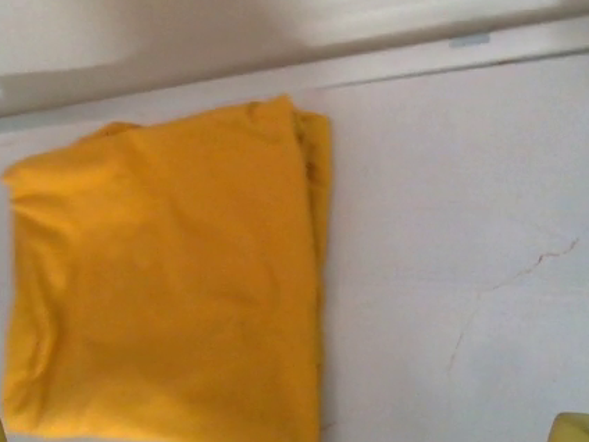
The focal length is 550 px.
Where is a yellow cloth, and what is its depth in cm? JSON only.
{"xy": [170, 242], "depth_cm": 37.2}
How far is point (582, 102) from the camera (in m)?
0.305
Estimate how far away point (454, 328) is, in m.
0.305
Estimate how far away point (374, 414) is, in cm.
31.2
